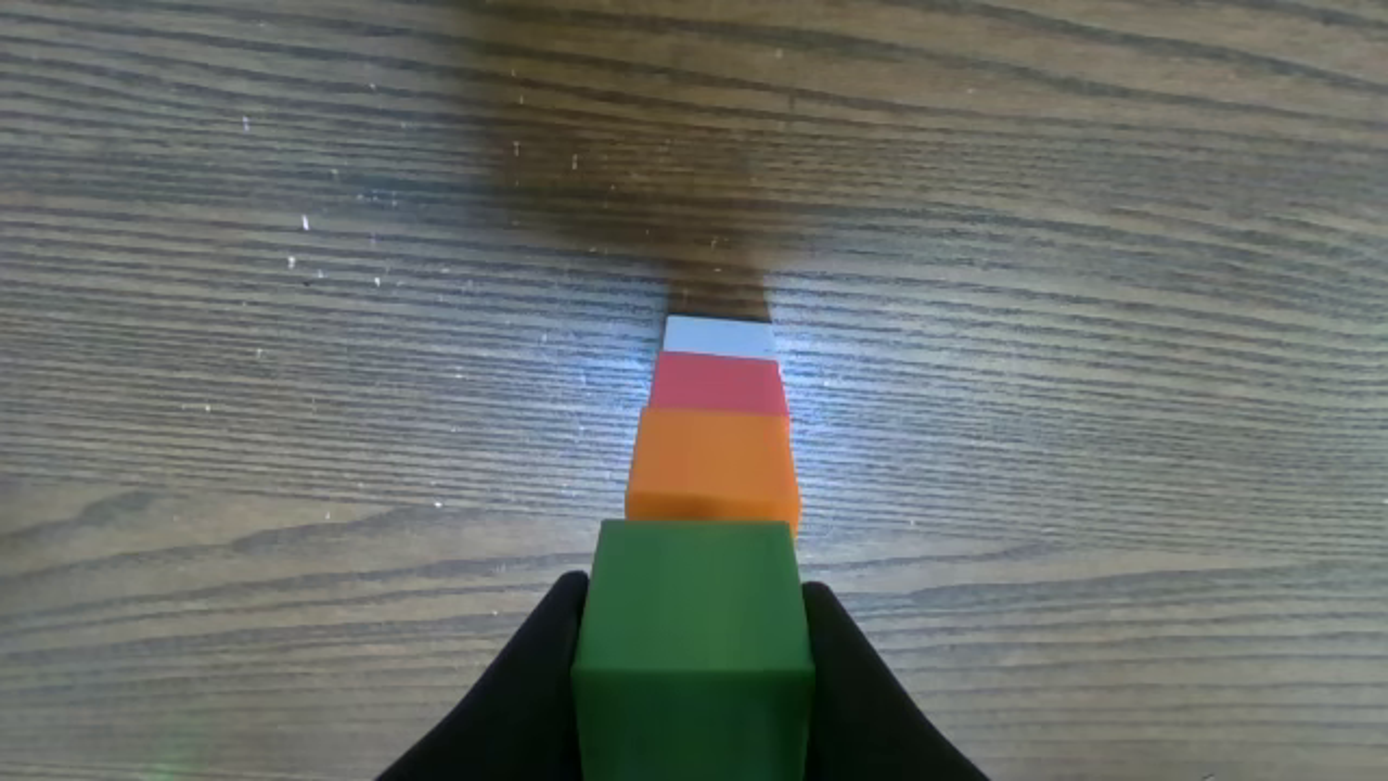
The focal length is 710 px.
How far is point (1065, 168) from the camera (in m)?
0.156
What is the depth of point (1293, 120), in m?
0.151
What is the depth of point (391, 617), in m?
0.216
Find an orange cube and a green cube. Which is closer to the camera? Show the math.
Orange cube: at (710, 458), depth ~ 11.1 cm
Green cube: at (690, 662), depth ~ 7.7 cm
Depths: 7.7 < 11.1
Closer to the camera: green cube
